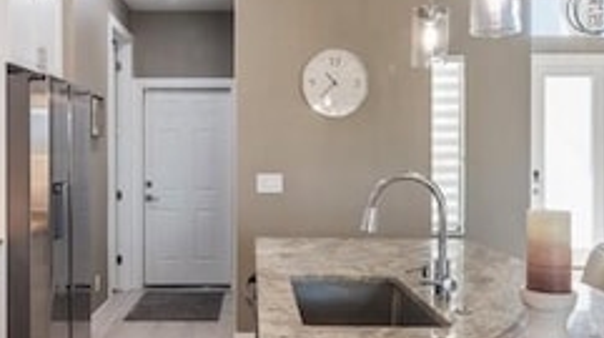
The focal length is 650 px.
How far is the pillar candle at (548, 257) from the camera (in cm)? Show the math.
Endpoints: (549, 209), (548, 294)
Real size ≈ 15.3 cm
Apparent size = √((549 - 548)² + (294 - 209)²) = 85 px
Distance from the camera = focal length × real size / apparent size = 650 × 15.3 / 85 = 117.0 cm
